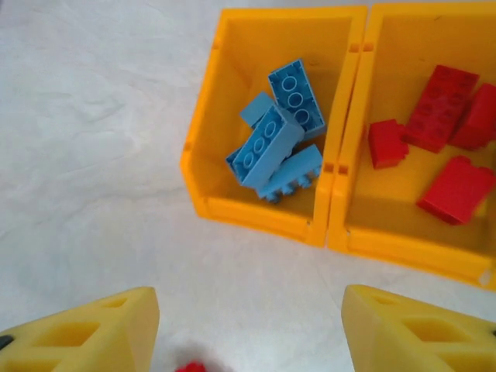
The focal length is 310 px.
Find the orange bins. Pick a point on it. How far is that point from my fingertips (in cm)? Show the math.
Where the fingertips would meet: at (249, 301), depth ≈ 9.3 cm
Orange bins: at (252, 215), depth ≈ 25.9 cm
Forward = object depth − fingertip depth = 25.9 − 9.3 = 16.6 cm
Right of the fingertips ≈ 0.5 cm
Down from the fingertips ≈ -1.1 cm
Total distance = √(forward² + right² + down²) = √(16.6² + 0.5² + (-1.1)²) = 16.6 cm
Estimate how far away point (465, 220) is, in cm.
21.2
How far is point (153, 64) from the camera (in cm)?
37.8
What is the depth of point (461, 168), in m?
0.217
